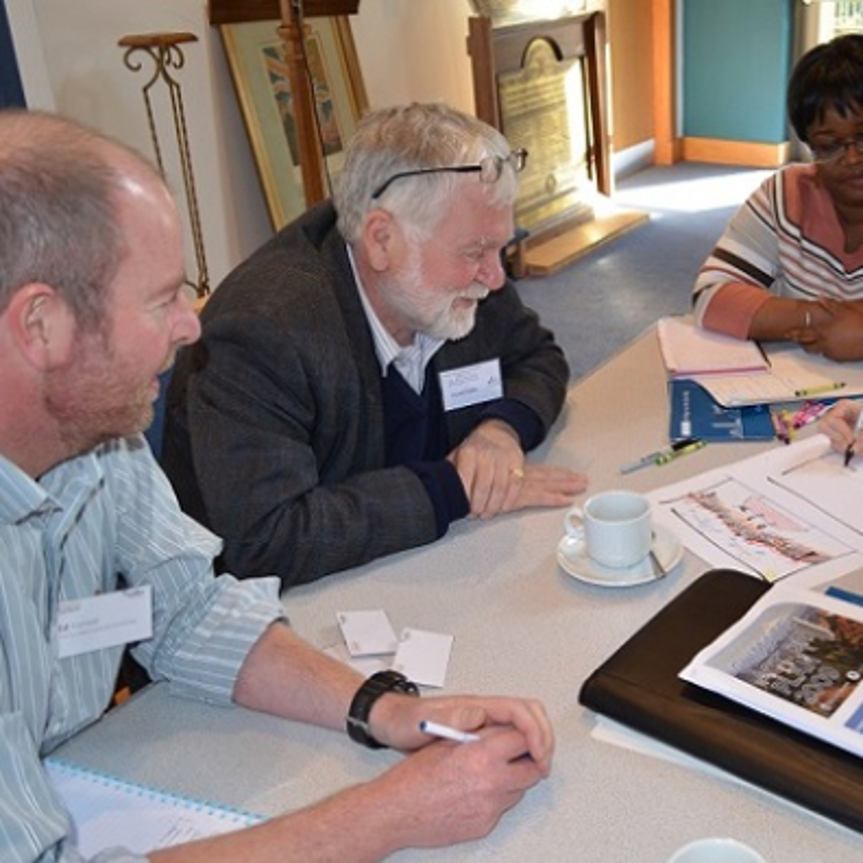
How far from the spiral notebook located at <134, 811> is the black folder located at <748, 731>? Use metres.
0.49 meters
